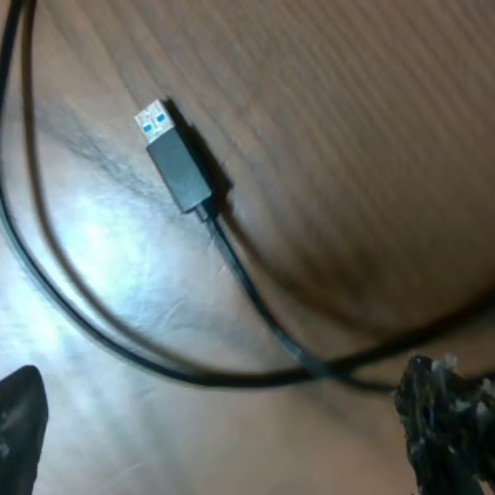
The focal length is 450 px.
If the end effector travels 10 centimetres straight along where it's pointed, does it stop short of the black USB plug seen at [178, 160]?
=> no
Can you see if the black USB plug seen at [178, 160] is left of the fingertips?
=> yes
